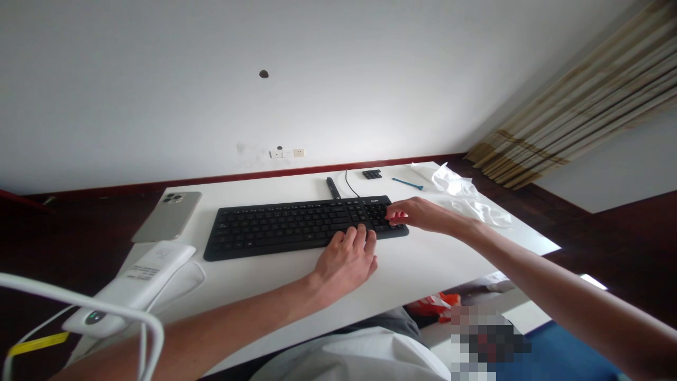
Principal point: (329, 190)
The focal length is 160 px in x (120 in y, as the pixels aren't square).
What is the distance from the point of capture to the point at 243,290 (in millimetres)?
277

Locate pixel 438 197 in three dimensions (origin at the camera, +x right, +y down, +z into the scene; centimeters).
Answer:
(32.7, 2.9, 49.0)

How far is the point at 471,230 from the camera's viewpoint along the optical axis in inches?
10.37

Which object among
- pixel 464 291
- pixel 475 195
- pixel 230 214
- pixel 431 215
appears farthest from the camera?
pixel 464 291

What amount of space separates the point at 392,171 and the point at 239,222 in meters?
0.50

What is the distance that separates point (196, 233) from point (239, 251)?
12.0 centimetres

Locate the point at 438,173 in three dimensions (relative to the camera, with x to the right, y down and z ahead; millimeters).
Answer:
(364, -69, 547)

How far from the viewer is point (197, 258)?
1.000 ft

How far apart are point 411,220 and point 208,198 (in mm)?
483

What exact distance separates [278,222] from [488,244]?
375mm

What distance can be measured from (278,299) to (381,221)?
0.27 metres

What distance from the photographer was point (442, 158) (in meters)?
2.12

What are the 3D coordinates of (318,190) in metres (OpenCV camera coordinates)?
(-0.033, 0.004, 0.479)

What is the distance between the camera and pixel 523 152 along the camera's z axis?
1508mm

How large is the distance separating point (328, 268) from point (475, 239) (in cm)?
24.2

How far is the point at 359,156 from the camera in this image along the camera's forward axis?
1.52 m

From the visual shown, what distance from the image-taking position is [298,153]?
133.0cm

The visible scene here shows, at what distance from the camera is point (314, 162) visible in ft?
4.74

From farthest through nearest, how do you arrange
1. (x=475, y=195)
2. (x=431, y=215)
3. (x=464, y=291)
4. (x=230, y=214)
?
(x=464, y=291)
(x=475, y=195)
(x=230, y=214)
(x=431, y=215)

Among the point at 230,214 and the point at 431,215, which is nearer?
the point at 431,215

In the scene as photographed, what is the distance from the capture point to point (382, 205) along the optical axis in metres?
0.43

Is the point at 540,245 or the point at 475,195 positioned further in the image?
the point at 475,195

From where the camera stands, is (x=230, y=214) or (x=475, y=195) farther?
(x=475, y=195)
